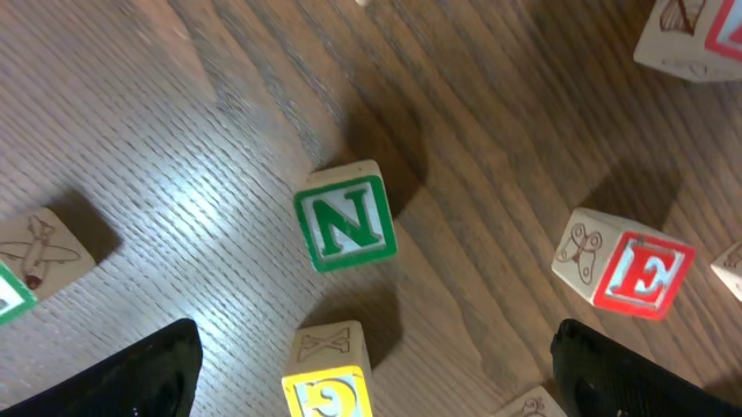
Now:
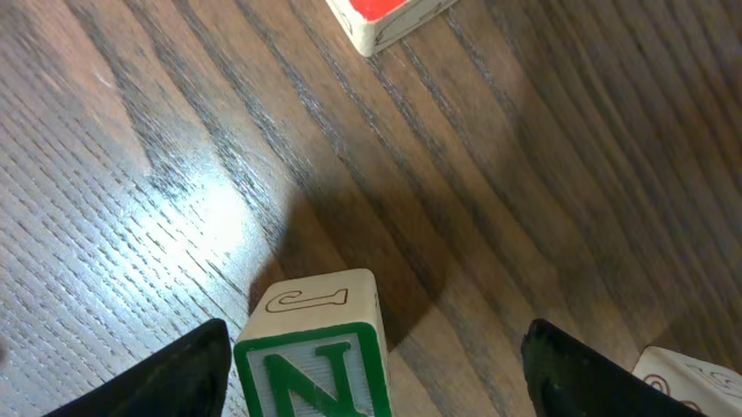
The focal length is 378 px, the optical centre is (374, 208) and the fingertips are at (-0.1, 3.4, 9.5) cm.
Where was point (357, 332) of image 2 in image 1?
[370, 181]
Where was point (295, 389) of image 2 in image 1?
[332, 223]
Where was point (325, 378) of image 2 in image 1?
[351, 214]
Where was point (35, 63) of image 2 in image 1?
[133, 25]
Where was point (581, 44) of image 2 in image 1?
out of view
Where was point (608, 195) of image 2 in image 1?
[539, 96]
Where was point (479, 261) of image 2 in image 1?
[451, 150]
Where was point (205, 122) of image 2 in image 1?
[253, 60]
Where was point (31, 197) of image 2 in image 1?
[135, 123]
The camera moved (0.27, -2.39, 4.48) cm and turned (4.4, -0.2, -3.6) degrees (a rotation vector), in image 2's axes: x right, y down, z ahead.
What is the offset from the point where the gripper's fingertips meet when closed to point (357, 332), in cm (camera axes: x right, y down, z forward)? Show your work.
Same point in image 1: (370, 181)
Lens distortion: small
With the camera's turn undone = (370, 181) rotated by (-4.4, 0.2, 3.6) degrees = (372, 210)
Shift in y = 210 - 332 = -122 px
Pixels from centre = 210 - 208 = 2 px
Depth = (focal length * move down - pixels from centre * move ahead) / shift = (378 * (-2.39) - 2 * 4.48) / (-122) = (-903.42 - 8.96) / (-122) = -912.38 / (-122) = 7.5 cm
Right of the camera = (x - centre x) * depth / focal length = (357 - 374) * 7.5 / 378 = -0.3 cm
Down from the camera = (y - centre y) * depth / focal length = (332 - 208) * 7.5 / 378 = 2.5 cm
From the fingertips = (right, down, depth) - fingertips = (-0.3, 2.5, 7.5) - (-0.1, 3.4, 9.5) = (-0.2, -0.9, -2.0) cm
Between the fingers? maybe
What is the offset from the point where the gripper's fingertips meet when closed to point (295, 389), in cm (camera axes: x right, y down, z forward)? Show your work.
Same point in image 1: (332, 223)
Lens distortion: small
With the camera's turn undone = (332, 223) rotated by (-4.4, 0.2, 3.6) degrees = (331, 250)
Shift in y = 250 - 389 = -139 px
Pixels from centre = 250 - 208 = 42 px
Depth = (focal length * move down - pixels from centre * move ahead) / shift = (378 * (-2.39) - 42 * 4.48) / (-139) = (-903.42 - 188.16) / (-139) = -1091.58 / (-139) = 7.9 cm
Right of the camera = (x - centre x) * depth / focal length = (295 - 374) * 7.9 / 378 = -1.7 cm
Down from the camera = (y - centre y) * depth / focal length = (389 - 208) * 7.9 / 378 = 3.8 cm
From the fingertips = (right, down, depth) - fingertips = (-1.7, 3.8, 7.9) - (-0.1, 3.4, 9.5) = (-1.6, 0.4, -1.6) cm
Between the fingers? yes
